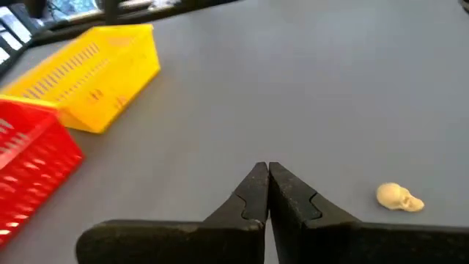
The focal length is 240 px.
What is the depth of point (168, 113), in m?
0.27
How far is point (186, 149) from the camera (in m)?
0.22
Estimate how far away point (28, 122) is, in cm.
25.4
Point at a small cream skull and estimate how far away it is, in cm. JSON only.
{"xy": [394, 197], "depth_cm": 14.3}
